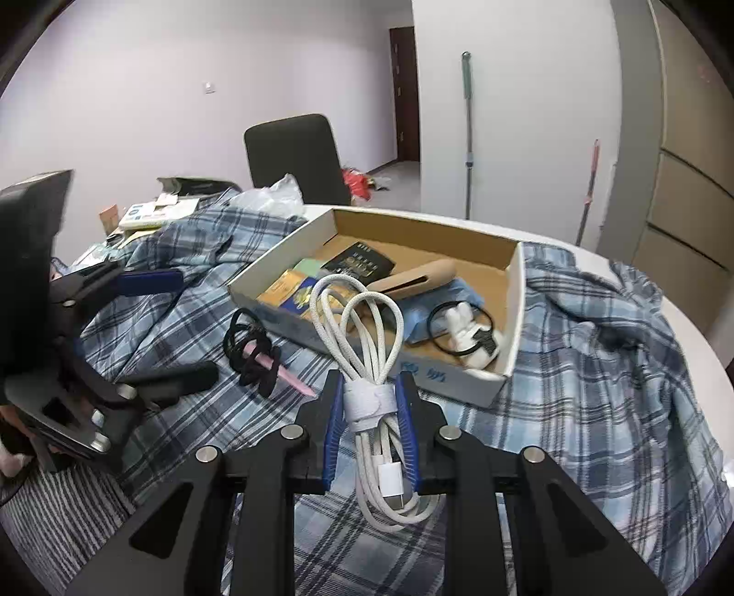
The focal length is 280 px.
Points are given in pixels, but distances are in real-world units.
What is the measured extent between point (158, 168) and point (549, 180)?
2017mm

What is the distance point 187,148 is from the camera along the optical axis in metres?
1.253

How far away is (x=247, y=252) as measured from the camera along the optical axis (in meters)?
0.331

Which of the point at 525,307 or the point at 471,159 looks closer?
the point at 525,307

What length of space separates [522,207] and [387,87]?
3131 mm

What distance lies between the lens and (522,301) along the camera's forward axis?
0.635 ft

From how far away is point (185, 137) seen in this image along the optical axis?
120.3cm

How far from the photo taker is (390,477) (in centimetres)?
9.7

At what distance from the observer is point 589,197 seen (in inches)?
27.03

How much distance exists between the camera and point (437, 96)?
984 millimetres

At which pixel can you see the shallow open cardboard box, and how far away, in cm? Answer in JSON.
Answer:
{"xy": [516, 321], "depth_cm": 18.2}

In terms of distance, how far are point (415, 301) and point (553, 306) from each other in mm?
158

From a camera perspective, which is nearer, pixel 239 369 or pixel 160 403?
pixel 160 403

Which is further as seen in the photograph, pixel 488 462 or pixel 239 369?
pixel 239 369

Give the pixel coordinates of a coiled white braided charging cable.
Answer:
(367,367)

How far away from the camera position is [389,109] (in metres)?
3.191

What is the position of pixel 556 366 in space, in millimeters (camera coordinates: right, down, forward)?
(153, 48, 185)

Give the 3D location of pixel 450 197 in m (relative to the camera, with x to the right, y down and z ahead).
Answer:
(0.418, -0.535, 1.274)

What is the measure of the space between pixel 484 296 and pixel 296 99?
2445 mm
